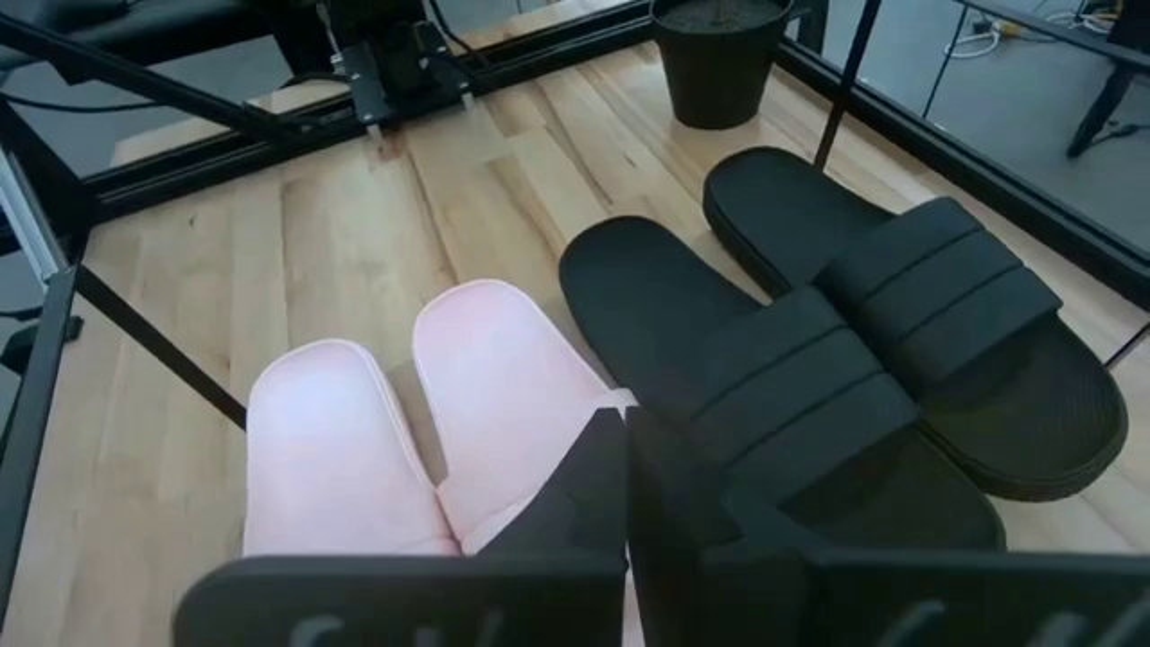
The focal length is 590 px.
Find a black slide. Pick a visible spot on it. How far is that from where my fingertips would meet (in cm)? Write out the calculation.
Where the fingertips would meet: pixel (629, 427), depth ≈ 10.9 cm
Black slide: pixel (928, 286), depth ≈ 26.1 cm
Ahead = object depth - fingertip depth = 26.1 - 10.9 = 15.2 cm
Right of the fingertips ≈ 14.9 cm
Down from the fingertips ≈ -3.7 cm
Straight-line distance = √(ahead² + right² + down²) = √(15.2² + 14.9² + (-3.7)²) = 21.6 cm
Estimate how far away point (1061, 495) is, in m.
0.238
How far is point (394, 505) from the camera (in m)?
0.240
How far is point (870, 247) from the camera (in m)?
0.272
